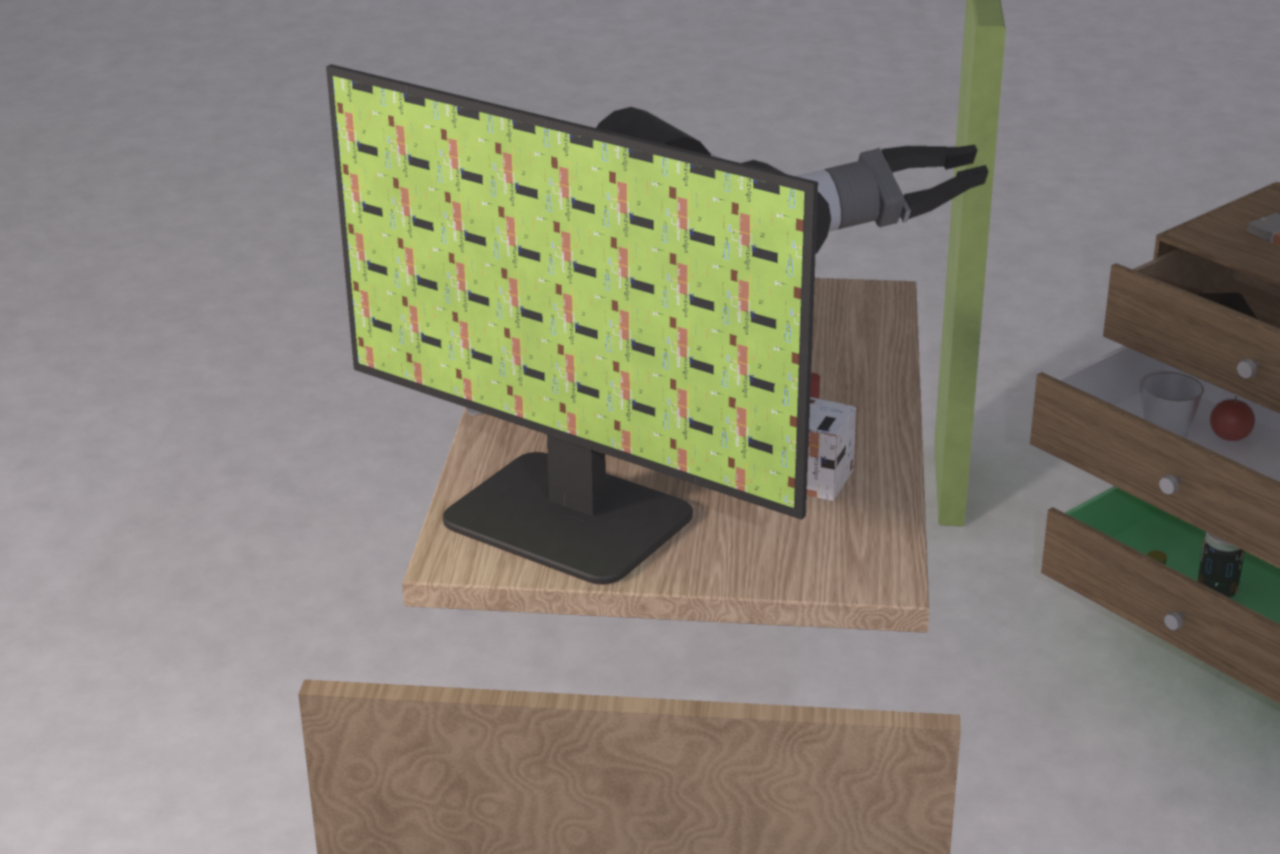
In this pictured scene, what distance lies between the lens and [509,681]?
3214mm

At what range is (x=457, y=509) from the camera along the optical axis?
208.5cm

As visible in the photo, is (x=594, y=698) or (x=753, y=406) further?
(x=753, y=406)

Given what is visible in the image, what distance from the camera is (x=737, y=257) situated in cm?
181.0

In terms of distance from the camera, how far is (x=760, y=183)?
5.779ft

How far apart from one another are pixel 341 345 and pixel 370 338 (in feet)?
6.934

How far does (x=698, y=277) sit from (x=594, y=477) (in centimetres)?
29.6

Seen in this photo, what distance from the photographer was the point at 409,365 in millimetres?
2114

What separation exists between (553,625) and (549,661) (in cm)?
9.9

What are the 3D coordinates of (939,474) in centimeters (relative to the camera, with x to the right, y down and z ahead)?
(53.5, 8.5, 362.1)

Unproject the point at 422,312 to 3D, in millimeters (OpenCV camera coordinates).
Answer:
(-222, -117, 2069)

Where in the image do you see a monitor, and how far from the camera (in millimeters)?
[579, 311], 1946 millimeters

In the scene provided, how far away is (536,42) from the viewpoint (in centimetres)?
583.1

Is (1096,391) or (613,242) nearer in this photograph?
(613,242)

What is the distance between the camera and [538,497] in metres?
2.103

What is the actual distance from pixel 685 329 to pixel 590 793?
454mm

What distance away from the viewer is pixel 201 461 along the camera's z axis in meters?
3.813

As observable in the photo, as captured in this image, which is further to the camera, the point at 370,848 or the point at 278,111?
the point at 278,111
